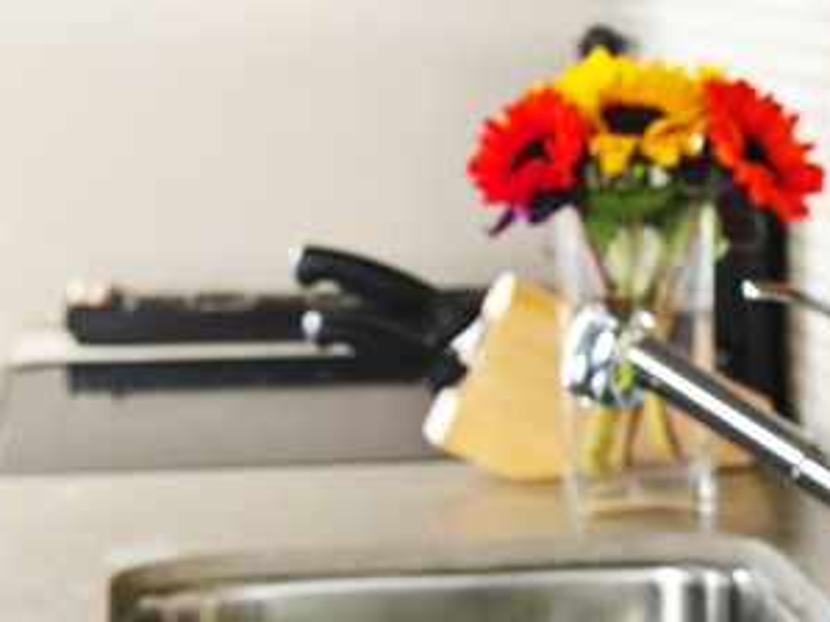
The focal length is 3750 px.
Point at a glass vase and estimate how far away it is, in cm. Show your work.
Position in the image: (681, 317)
Opposite edges: (637, 509), (642, 217)
Apparent span = sqrt((642 - 637)^2 + (509 - 217)^2) = 292 px
True span: about 21.1 cm
Distance = focal length * true span / apparent span = 3750 * 21.1 / 292 = 271.0 cm
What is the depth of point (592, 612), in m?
2.603
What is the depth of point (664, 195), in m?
2.631
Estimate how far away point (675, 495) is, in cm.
273.7
